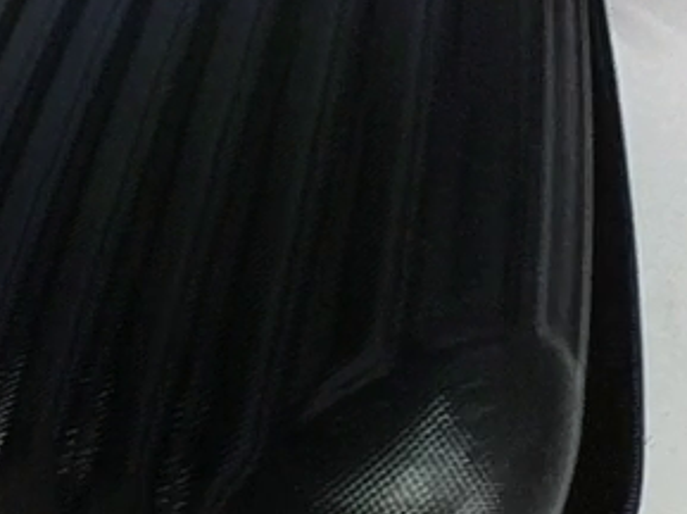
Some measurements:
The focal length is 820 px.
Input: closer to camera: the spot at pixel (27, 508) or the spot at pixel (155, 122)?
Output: spot at pixel (27, 508)
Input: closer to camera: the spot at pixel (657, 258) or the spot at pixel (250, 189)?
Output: spot at pixel (250, 189)
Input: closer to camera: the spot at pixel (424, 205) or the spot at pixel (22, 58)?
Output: spot at pixel (424, 205)
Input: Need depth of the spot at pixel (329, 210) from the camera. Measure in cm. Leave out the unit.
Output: 15.1
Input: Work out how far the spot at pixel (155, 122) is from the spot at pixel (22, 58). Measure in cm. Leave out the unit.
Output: 4.7
